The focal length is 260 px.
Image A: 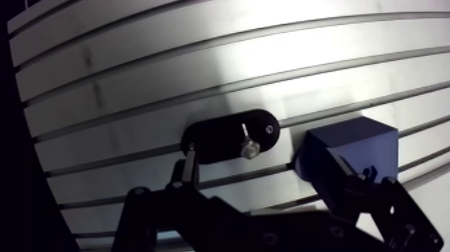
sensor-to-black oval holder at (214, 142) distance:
0.261 m
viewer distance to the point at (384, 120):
0.263 m
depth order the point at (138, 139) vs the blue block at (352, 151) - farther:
The point at (138, 139)
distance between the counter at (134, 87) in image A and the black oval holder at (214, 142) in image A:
0.104 m
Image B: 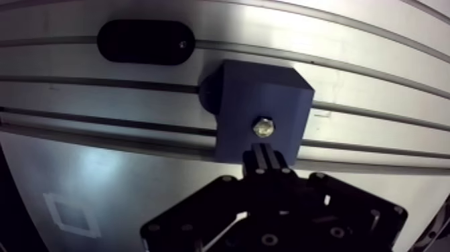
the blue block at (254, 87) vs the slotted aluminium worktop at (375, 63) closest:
The blue block
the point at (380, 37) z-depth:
0.230 m
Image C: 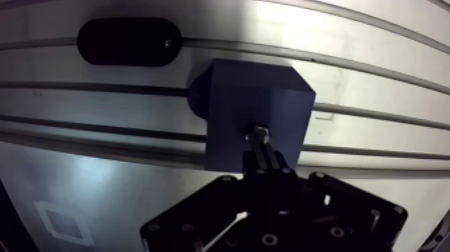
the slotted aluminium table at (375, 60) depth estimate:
0.219 m
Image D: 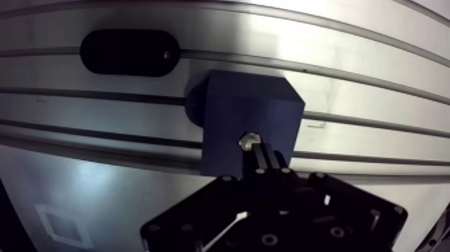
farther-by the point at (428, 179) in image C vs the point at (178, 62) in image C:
0.048 m
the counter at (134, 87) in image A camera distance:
0.263 m
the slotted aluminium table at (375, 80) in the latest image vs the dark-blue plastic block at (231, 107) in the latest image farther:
The slotted aluminium table
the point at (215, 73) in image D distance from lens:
0.231 m
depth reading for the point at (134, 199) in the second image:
0.336 m
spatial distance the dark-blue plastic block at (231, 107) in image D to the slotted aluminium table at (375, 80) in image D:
0.182 m
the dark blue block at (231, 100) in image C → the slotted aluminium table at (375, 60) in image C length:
0.167 m
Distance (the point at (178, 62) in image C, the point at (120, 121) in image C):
0.093 m
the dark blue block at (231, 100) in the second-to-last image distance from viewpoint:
0.173 m
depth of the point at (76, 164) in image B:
0.313 m
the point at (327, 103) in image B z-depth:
0.277 m
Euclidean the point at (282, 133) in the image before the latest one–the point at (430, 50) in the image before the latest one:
0.217 m
